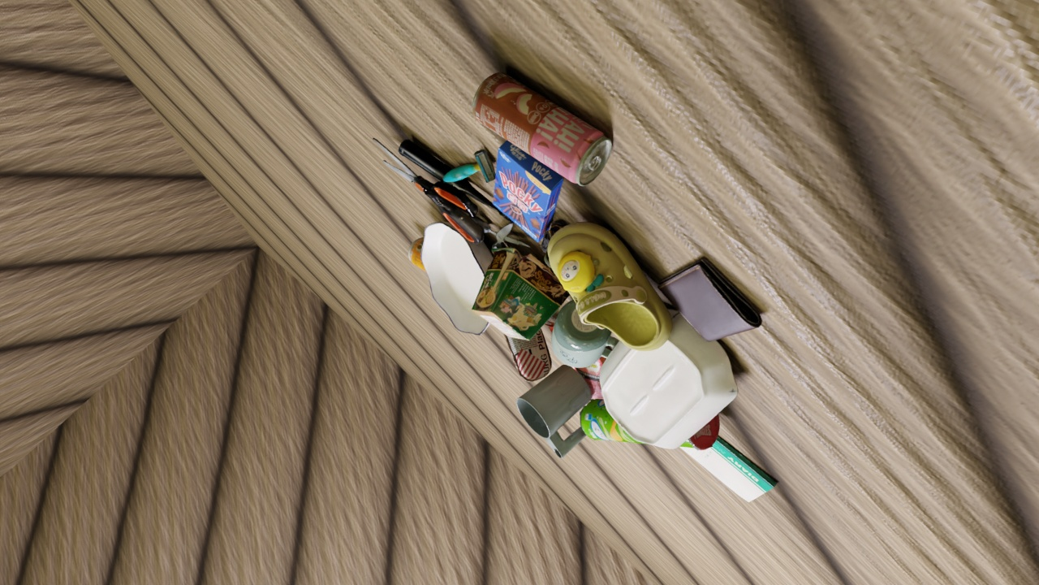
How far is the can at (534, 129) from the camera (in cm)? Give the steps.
Opposite edges: (476, 90), (603, 168)
Real size across the line of sight ~ 15.3 cm
Apparent size = sqrt((603 - 476)**2 + (168 - 90)**2) = 149 px
Focal length ~ 740 px
Depth = focal length * real size / apparent size = 740 * 15.3 / 149 = 76.0 cm
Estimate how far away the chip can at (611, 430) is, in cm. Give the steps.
Opposite edges: (580, 415), (718, 437)
Real size across the line of sight ~ 21.6 cm
Apparent size = sqrt((718 - 580)**2 + (437 - 415)**2) = 140 px
Depth = focal length * real size / apparent size = 740 * 21.6 / 140 = 114.2 cm
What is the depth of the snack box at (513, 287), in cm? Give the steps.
Opposite edges: (485, 271), (551, 317)
Real size across the line of sight ~ 12.3 cm
Apparent size = sqrt((551 - 485)**2 + (317 - 271)**2) = 80 px
Depth = focal length * real size / apparent size = 740 * 12.3 / 80 = 113.8 cm
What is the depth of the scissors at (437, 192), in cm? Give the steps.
Opposite edges: (374, 137), (484, 242)
Real size across the line of sight ~ 22.9 cm
Apparent size = sqrt((484 - 374)**2 + (242 - 137)**2) = 152 px
Depth = focal length * real size / apparent size = 740 * 22.9 / 152 = 111.5 cm
